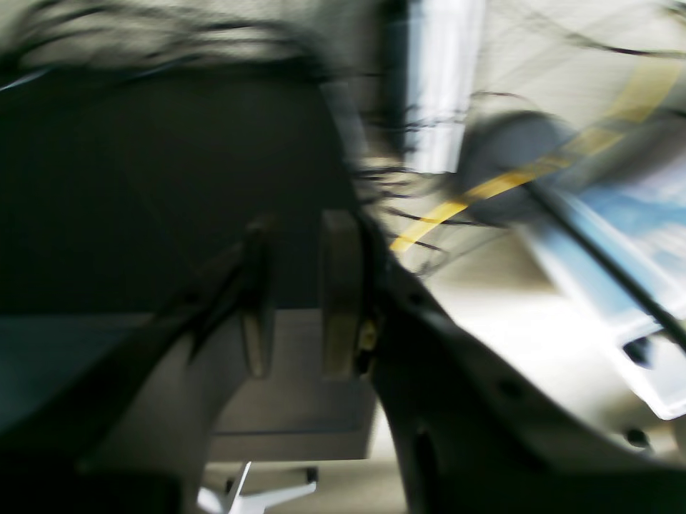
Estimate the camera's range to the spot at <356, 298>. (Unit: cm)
8.9 cm
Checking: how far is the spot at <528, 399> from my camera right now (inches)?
2.5 in
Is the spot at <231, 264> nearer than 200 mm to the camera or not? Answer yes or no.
Yes
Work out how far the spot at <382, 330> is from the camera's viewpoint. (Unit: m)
0.092 m
